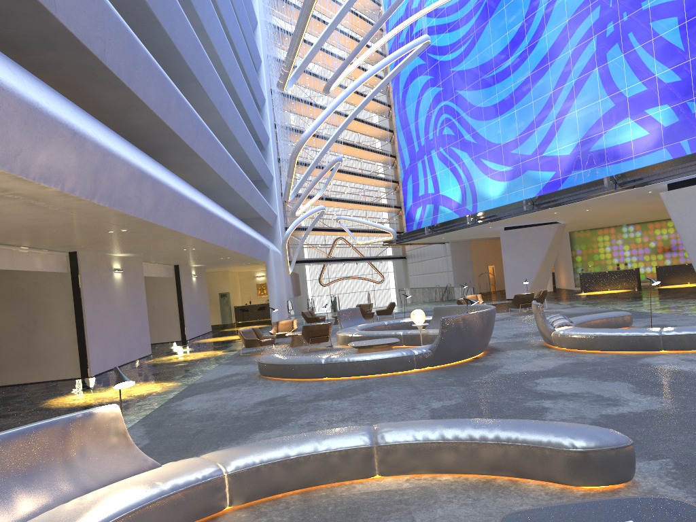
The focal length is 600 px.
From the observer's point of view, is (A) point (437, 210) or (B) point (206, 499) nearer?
(B) point (206, 499)

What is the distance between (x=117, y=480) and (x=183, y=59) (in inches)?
642

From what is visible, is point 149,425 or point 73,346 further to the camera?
point 73,346

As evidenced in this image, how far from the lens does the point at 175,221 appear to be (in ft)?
45.3

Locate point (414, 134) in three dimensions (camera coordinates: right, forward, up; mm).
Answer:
(4422, 39788, 9687)

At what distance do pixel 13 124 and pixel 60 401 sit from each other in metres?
7.59

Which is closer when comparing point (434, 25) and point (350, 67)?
point (350, 67)

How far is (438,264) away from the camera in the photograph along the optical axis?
166ft

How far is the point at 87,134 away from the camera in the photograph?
8367 mm

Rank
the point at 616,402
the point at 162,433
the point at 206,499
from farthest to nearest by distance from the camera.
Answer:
the point at 162,433 → the point at 616,402 → the point at 206,499

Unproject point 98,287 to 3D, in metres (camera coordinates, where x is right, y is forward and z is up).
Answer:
(-7.21, 17.39, -0.16)

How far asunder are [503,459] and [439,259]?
45.7 meters

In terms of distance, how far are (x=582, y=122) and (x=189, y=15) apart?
52.5 ft

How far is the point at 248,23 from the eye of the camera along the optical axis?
3377 centimetres

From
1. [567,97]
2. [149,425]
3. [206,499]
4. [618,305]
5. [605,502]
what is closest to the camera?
[605,502]

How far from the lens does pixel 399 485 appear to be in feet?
17.4

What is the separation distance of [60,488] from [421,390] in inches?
239

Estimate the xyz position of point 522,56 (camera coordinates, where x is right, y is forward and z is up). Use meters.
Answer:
(8.21, 28.36, 10.62)

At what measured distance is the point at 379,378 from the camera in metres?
11.2

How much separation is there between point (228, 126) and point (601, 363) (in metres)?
18.3

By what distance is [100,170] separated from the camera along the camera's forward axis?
29.8 feet

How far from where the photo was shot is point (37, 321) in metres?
16.3

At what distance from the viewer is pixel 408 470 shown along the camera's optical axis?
5.43 metres
